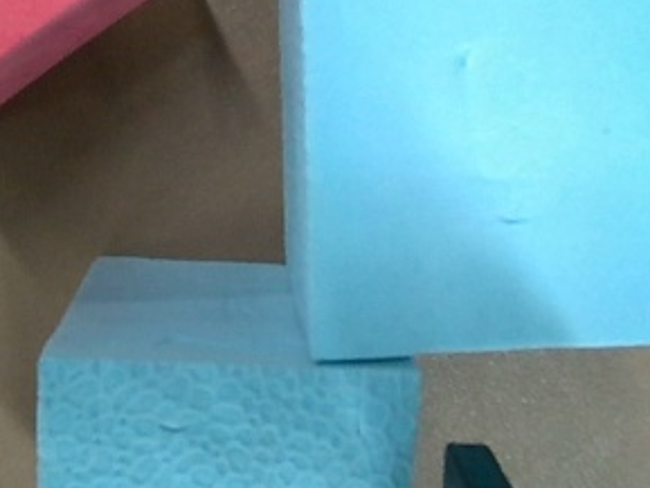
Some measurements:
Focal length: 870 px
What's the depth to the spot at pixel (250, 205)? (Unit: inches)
7.5 inches
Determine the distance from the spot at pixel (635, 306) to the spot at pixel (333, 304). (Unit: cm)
4.7 centimetres
